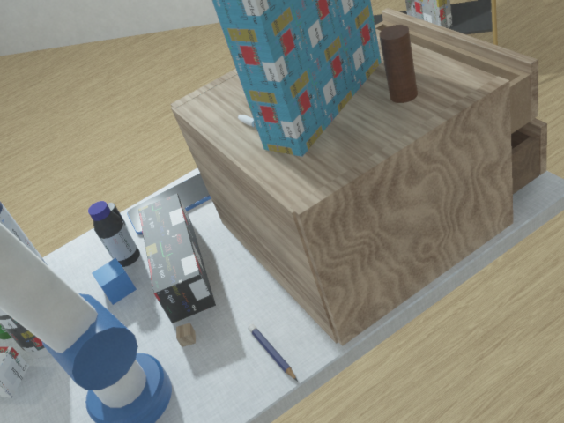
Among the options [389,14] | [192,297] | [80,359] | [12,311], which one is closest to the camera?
[12,311]

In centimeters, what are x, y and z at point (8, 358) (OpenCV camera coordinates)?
(-37.1, 19.9, 84.5)

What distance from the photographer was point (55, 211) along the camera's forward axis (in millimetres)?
2706

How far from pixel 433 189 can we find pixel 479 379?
41.72 inches

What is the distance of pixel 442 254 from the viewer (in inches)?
31.11

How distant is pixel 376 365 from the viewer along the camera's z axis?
1.724 m

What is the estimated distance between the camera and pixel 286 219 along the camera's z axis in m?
0.661

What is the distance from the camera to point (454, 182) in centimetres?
73.4

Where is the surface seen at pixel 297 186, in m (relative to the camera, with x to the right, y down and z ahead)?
(0.016, -0.027, 0.660)

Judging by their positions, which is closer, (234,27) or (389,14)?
(234,27)

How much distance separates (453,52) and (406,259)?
0.986 feet

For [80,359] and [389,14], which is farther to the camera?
[389,14]

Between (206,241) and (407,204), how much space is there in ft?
1.256

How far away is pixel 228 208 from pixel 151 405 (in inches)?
11.49

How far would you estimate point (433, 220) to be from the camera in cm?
74.7

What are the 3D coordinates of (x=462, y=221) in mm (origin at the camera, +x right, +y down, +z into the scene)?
(225, 13, 779)

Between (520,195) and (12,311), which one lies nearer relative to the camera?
(12,311)

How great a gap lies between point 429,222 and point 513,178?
17.7 cm

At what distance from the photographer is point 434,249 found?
777mm

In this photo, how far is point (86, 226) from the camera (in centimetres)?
256.7

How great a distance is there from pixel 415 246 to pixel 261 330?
231 millimetres

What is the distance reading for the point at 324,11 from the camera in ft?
2.210

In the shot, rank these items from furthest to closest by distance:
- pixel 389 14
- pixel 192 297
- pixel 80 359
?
pixel 389 14 > pixel 192 297 > pixel 80 359
